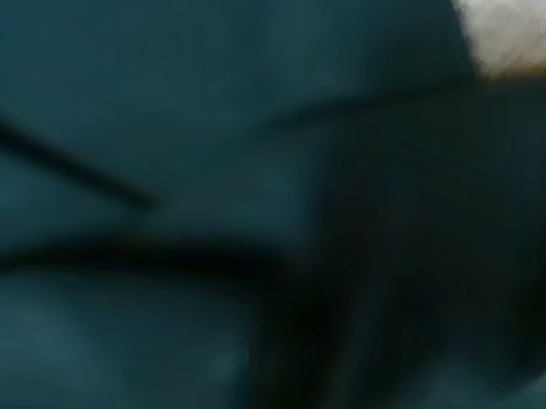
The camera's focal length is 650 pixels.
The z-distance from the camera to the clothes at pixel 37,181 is 0.188 metres.
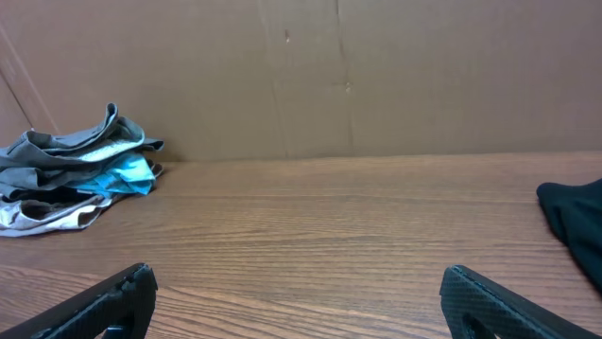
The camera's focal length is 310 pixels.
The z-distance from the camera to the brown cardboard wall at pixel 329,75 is 0.592 metres.
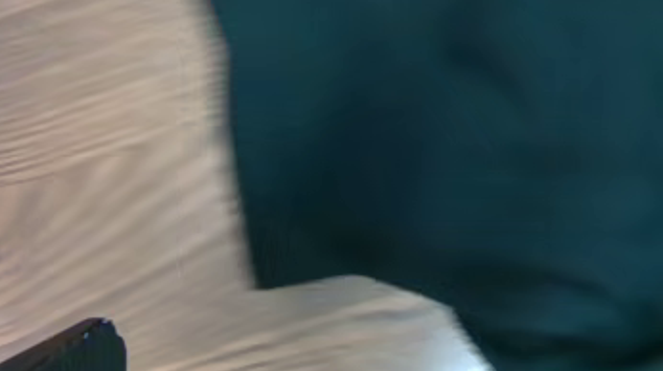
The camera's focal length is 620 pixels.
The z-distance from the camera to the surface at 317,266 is 0.348 metres.
